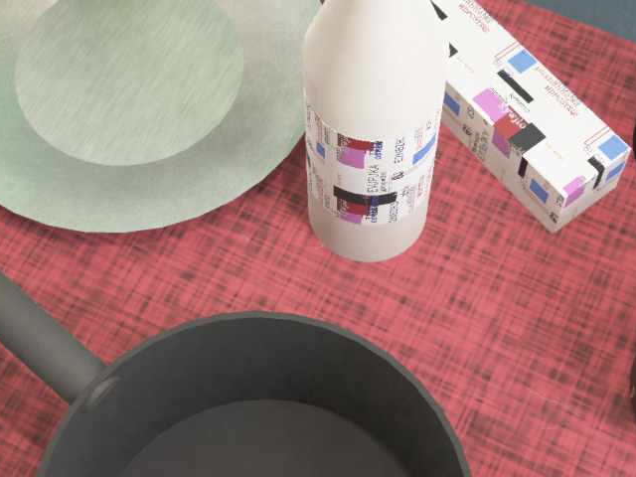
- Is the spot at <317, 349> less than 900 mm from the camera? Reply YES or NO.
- YES
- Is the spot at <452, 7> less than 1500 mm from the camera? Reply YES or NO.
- YES
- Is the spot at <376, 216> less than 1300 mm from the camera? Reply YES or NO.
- YES
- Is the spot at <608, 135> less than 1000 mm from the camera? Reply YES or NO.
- YES
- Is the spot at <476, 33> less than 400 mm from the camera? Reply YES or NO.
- NO
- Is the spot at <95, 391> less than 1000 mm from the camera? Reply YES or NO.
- YES
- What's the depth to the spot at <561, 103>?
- 619 mm
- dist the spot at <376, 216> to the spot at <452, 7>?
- 133 mm
